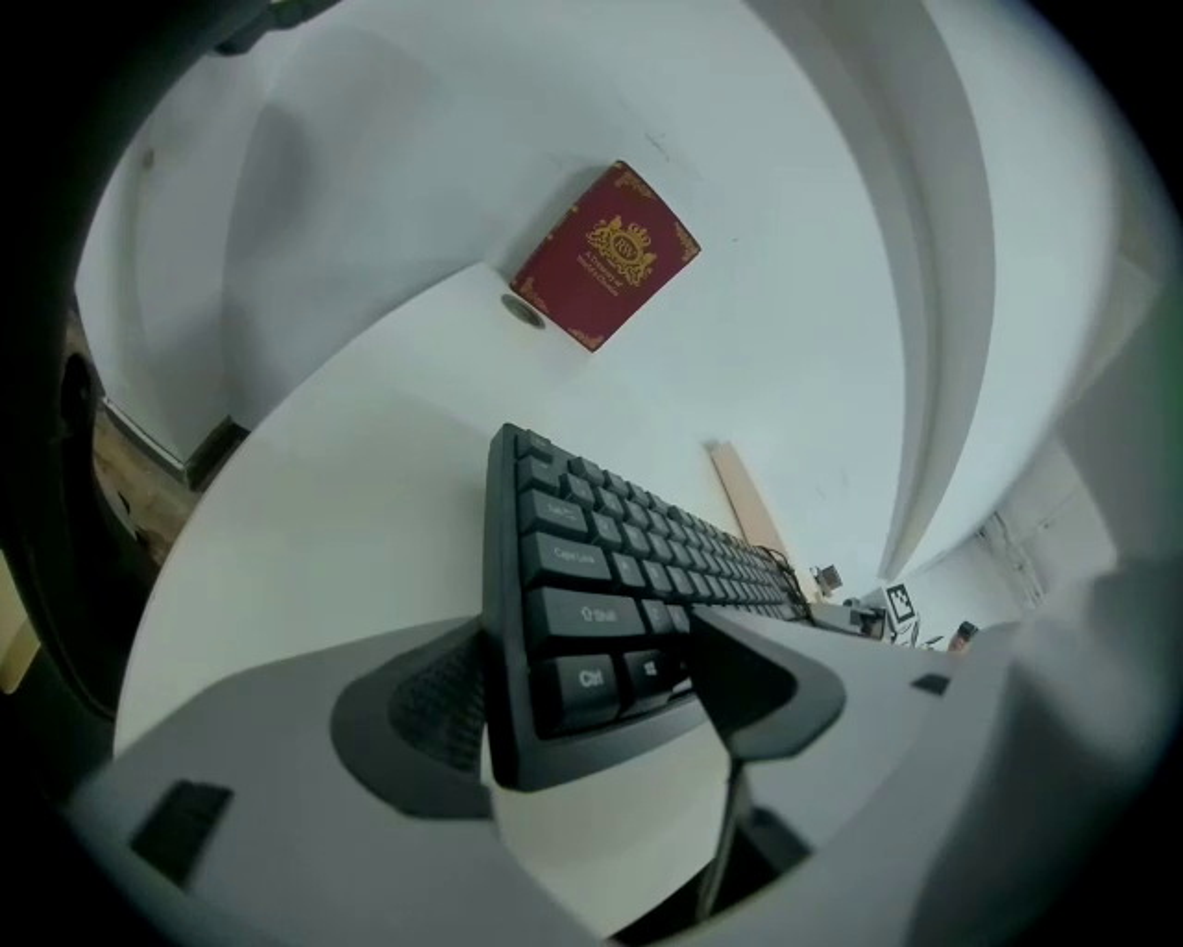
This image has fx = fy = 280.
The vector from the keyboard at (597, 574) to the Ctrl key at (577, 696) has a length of 4 cm.
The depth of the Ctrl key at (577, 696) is 7 cm.
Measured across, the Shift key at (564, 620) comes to 2 cm.
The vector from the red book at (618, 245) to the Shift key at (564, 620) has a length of 41 cm.
